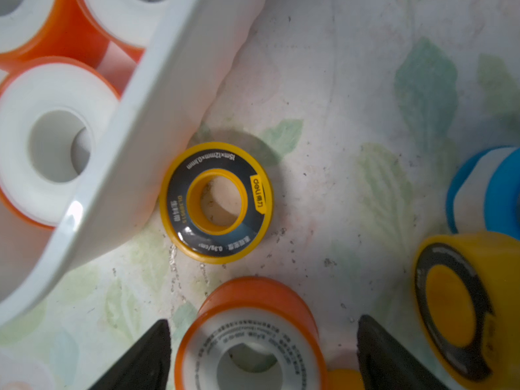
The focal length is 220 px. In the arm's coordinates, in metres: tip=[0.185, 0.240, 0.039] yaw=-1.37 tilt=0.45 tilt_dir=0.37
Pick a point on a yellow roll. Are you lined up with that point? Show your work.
Yellow roll: pixel (493, 300)
Where the gripper would land: (259, 324)
Error right in the picture ≈ 0.076 m
Error up in the picture ≈ 0.022 m
Picture right, in the arm's axes = (cos(yaw), sin(yaw)) = (cos(-1.37), sin(-1.37)) = (0.199, -0.980)
Picture up, in the arm's axes = (-sin(yaw), cos(yaw)) = (0.980, 0.199)
Move = error right · picture right + error up · picture up = 0.076 · (0.199, -0.980) + 0.022 · (0.980, 0.199) = (0.037, -0.070) m
Target = tip + move = (0.185, 0.240) + (0.037, -0.070) = (0.222, 0.170) m
Distance to move = √(0.037² + (-0.070)²) = 0.079 m
Lined up (within 0.02 m)? 0.079 ≥ 0.02, so no
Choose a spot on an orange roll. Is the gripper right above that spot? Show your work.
Orange roll: pixel (5, 32)
Where the gripper would land: (259, 324)
Error right in the picture ≈ -0.111 m
Error up in the picture ≈ 0.117 m
Picture right, in the arm's axes = (cos(yaw), sin(yaw)) = (cos(-1.37), sin(-1.37)) = (0.199, -0.980)
Picture up, in the arm's axes = (-sin(yaw), cos(yaw)) = (0.980, 0.199)
Move = error right · picture right + error up · picture up = -0.111 · (0.199, -0.980) + 0.117 · (0.980, 0.199) = (0.093, 0.132) m
Target = tip + move = (0.185, 0.240) + (0.093, 0.132) = (0.278, 0.372) m
Distance to move = √(0.093² + 0.132²) = 0.161 m
Lined up (within 0.02 m)? 0.161 ≥ 0.02, so no
